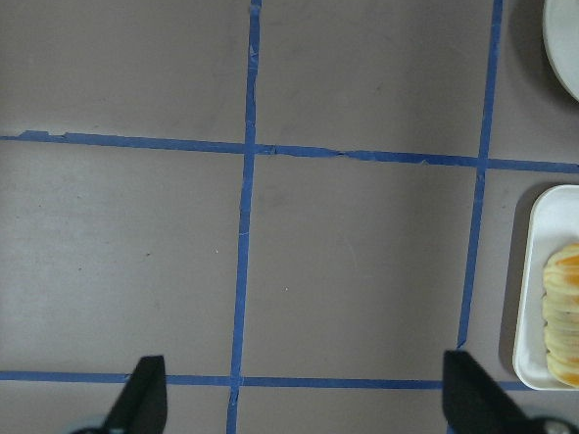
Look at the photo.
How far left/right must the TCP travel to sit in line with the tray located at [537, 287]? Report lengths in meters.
0.274 metres right

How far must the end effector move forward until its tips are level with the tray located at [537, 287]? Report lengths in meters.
~0.315 metres

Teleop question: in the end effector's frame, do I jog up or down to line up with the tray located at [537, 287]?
down

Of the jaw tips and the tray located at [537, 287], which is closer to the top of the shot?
the tray located at [537, 287]

